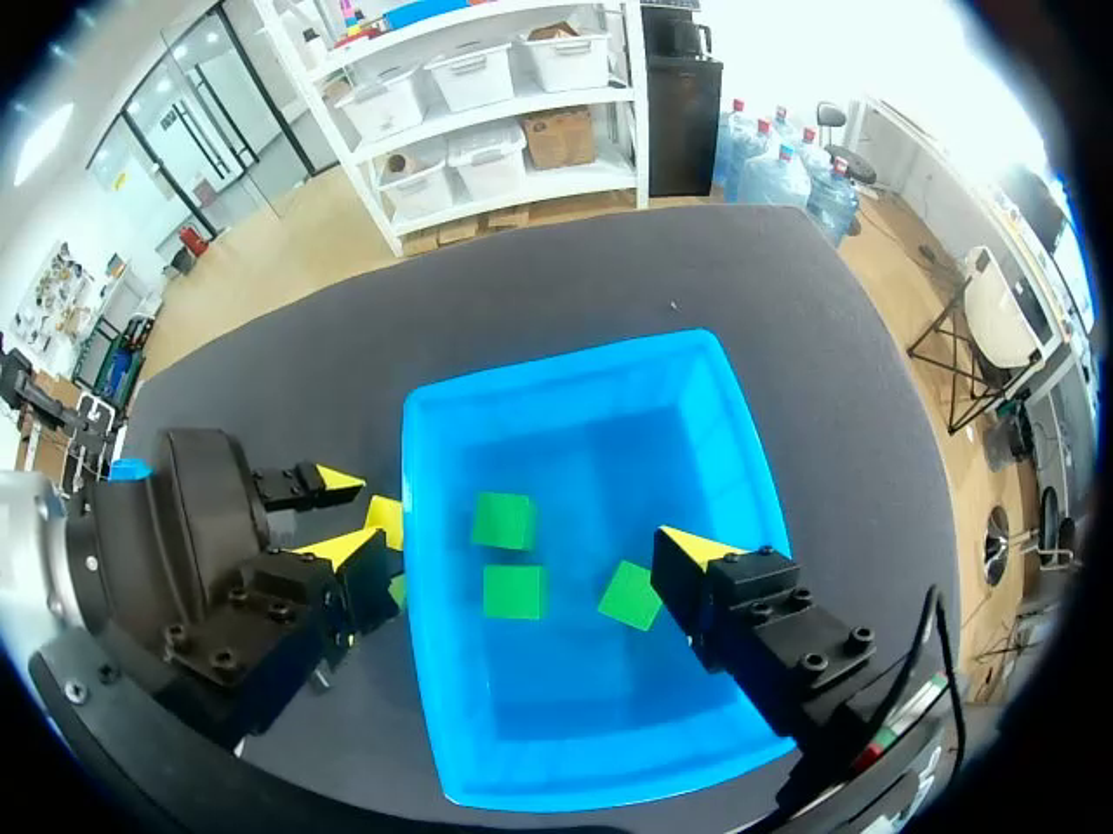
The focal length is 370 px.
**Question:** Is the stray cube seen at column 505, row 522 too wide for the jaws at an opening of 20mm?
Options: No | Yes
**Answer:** Yes

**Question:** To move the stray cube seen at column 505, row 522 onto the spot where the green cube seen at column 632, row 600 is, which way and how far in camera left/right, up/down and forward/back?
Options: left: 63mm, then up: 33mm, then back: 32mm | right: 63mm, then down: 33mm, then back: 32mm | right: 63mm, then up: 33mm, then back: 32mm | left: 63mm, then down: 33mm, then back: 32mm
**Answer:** right: 63mm, then down: 33mm, then back: 32mm

